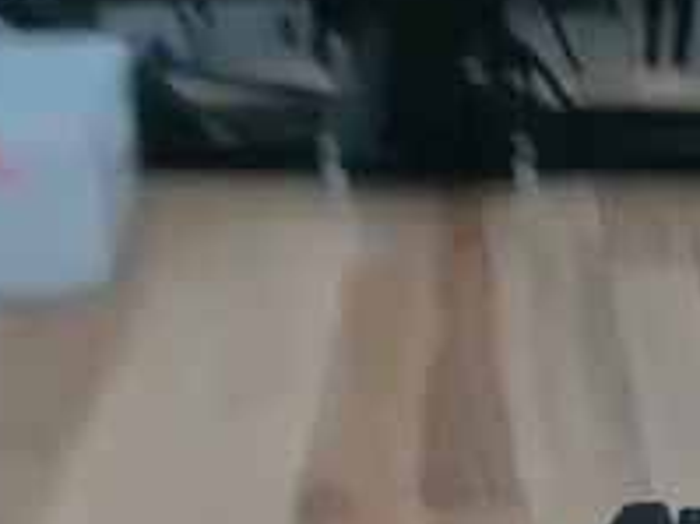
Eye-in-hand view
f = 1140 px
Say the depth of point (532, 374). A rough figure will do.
49 cm

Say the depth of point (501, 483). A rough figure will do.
43 cm

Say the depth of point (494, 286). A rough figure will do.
56 cm

